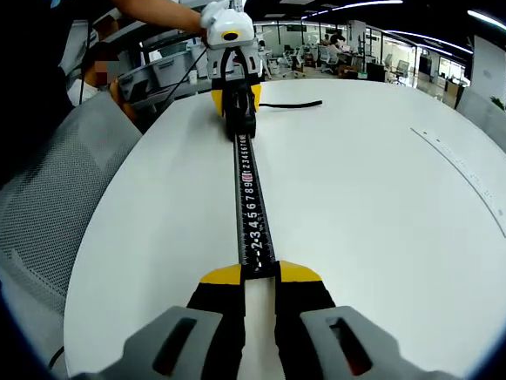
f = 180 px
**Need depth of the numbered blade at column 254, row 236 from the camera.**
5.4 in

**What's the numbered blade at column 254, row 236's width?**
0.9 in

